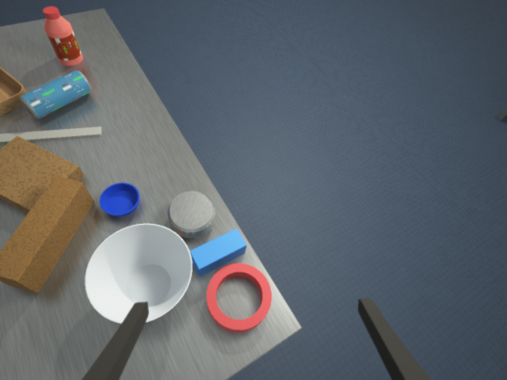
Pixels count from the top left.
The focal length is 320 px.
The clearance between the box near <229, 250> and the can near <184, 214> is 2.9 centimeters.
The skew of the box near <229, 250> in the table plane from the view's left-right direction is 31 degrees.
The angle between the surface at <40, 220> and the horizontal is 0 degrees.
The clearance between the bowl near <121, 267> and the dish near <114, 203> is 7.8 centimeters.
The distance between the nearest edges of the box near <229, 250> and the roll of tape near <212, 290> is 1.1 centimeters.
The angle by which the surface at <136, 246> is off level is 63 degrees.
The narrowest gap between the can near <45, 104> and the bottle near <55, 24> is 7.7 centimeters.
